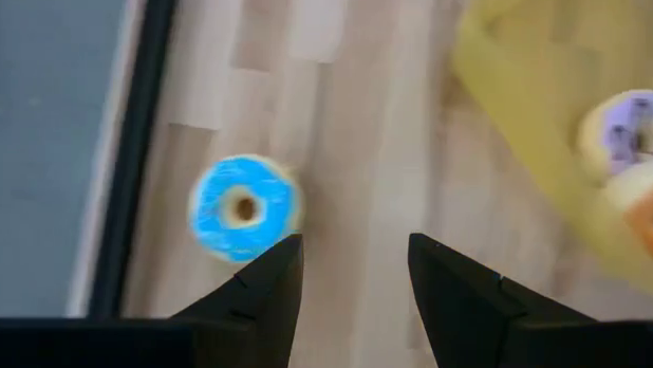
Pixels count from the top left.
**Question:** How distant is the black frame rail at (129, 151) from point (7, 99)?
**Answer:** 115 millimetres

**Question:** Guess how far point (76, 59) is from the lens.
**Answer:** 278 millimetres

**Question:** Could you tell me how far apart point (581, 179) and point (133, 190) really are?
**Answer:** 358 millimetres

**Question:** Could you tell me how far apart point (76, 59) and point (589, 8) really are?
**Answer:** 431 millimetres

